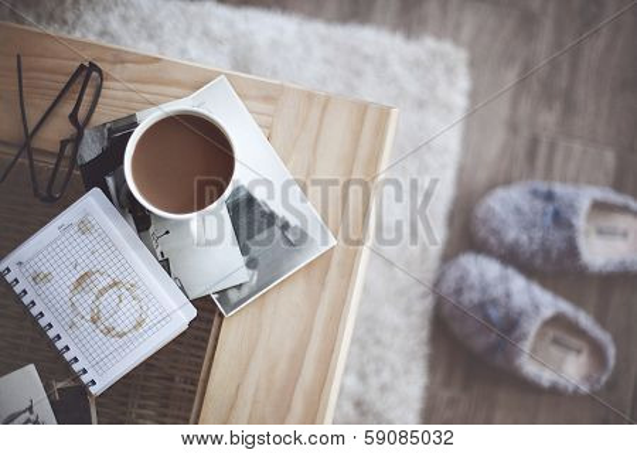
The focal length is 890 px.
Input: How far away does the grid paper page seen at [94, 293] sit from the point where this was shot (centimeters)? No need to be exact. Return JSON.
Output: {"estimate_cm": 74}
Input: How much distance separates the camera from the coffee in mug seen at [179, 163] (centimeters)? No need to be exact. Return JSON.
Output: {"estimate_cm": 70}
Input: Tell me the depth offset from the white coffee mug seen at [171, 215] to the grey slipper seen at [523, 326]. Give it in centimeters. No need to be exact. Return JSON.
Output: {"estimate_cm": 31}
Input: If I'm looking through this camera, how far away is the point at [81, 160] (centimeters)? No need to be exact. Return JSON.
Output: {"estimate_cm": 75}
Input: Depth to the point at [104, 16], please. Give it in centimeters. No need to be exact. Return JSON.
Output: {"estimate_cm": 105}
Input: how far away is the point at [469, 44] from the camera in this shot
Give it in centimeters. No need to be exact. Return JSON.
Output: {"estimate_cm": 108}
